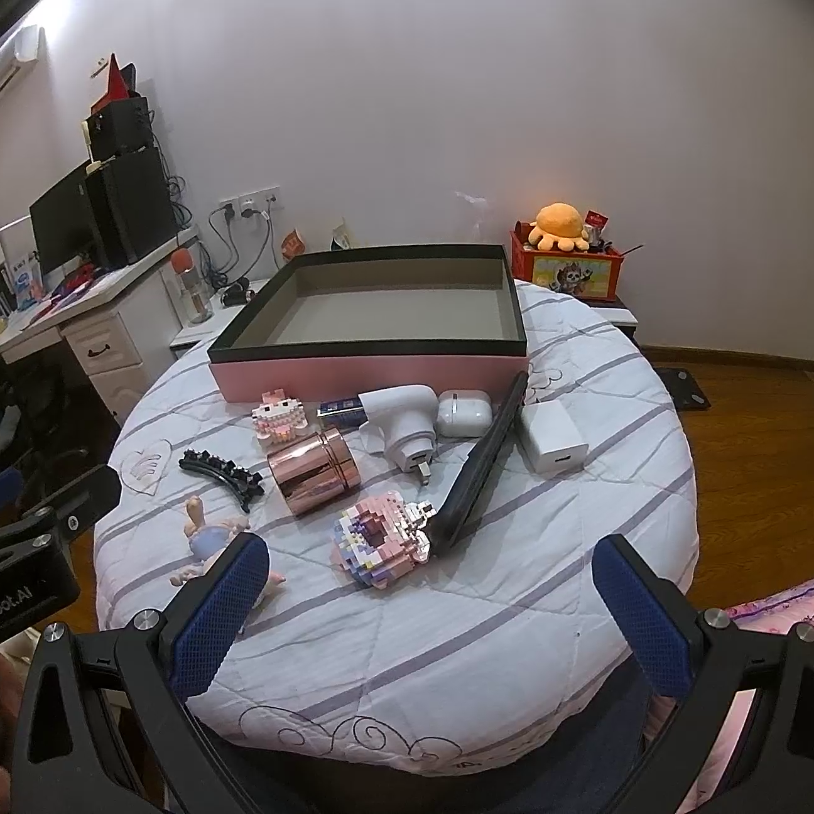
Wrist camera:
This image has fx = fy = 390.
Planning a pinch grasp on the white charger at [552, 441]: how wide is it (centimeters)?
Approximately 4.5cm

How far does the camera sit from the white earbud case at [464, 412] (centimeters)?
Approximately 28.8cm

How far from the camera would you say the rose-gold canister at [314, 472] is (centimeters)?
Approximately 23.6cm

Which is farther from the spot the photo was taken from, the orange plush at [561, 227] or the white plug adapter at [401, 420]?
The orange plush

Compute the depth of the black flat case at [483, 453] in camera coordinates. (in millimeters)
Approximately 228mm

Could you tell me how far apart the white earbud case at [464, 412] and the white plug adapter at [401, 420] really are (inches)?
Approximately 2.1in

